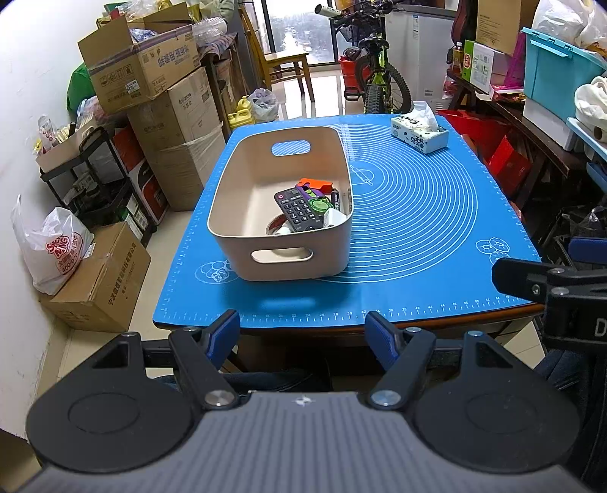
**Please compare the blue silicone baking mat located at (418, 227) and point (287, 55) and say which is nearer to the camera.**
the blue silicone baking mat located at (418, 227)

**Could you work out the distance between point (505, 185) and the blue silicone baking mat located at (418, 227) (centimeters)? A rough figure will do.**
79 cm

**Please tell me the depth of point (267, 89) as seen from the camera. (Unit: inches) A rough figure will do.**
77 in

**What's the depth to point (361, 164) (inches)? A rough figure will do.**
25 in

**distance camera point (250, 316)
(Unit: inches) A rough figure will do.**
16 in

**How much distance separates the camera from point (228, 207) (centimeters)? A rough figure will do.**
46 cm

